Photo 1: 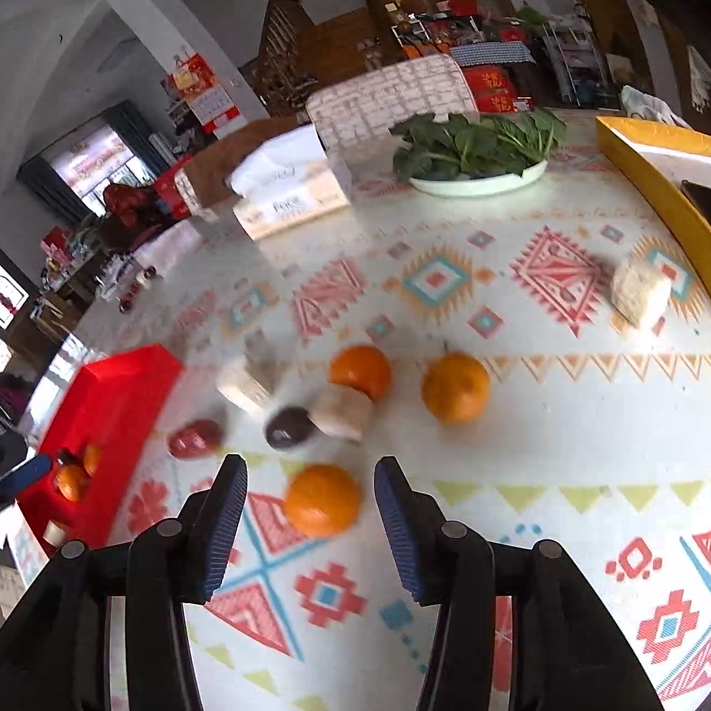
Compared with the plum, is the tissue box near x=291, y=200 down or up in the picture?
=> Up
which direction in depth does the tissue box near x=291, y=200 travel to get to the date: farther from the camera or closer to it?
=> Closer
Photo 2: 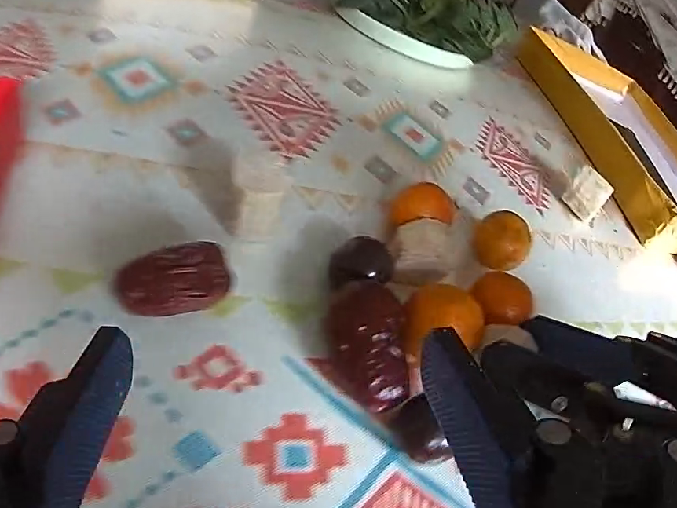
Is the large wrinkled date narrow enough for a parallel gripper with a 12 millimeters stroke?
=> No
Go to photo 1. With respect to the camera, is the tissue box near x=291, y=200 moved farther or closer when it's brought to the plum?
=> Closer
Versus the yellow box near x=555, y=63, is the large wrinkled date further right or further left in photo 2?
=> Left
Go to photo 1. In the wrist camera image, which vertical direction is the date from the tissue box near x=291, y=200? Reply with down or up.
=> Down
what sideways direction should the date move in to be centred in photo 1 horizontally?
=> Right
